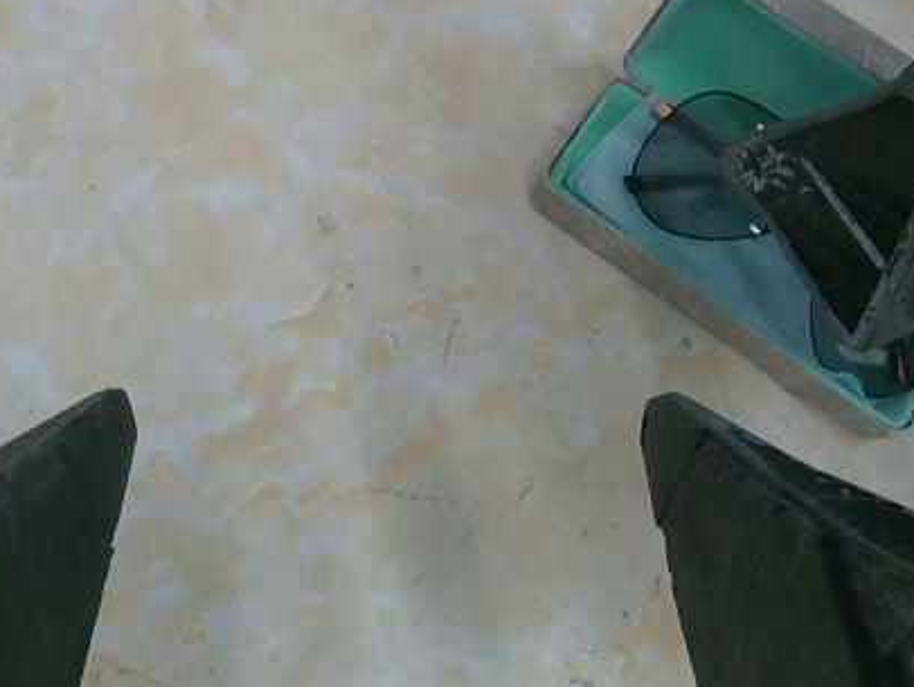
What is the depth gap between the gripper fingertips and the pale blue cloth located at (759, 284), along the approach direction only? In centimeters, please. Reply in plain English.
The fingertips would draw level with the pale blue cloth located at (759, 284) after a forward move of 13.3 cm.
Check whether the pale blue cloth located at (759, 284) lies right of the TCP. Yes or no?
yes
